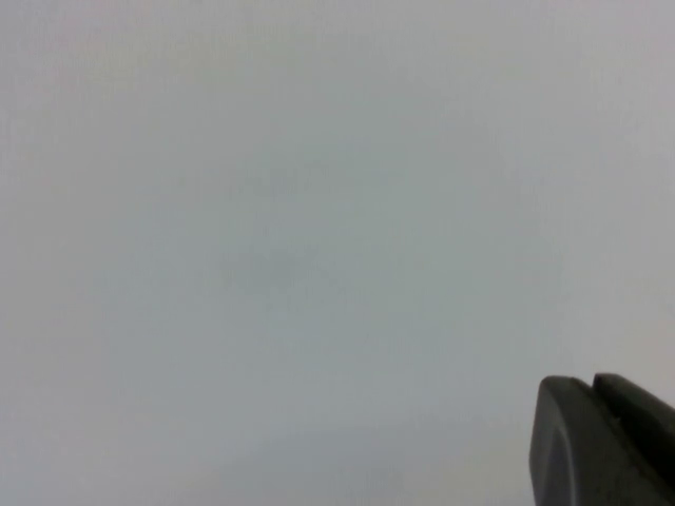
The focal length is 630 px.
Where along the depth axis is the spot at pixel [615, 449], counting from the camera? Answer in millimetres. Approx. 84 mm
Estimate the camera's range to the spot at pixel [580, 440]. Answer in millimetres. Approx. 87 mm
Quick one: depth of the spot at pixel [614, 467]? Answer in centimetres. Approx. 8.0 cm
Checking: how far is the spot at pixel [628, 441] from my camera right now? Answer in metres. Approx. 0.088 m
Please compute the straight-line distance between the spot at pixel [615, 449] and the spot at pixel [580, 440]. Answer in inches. Approx. 0.2 in
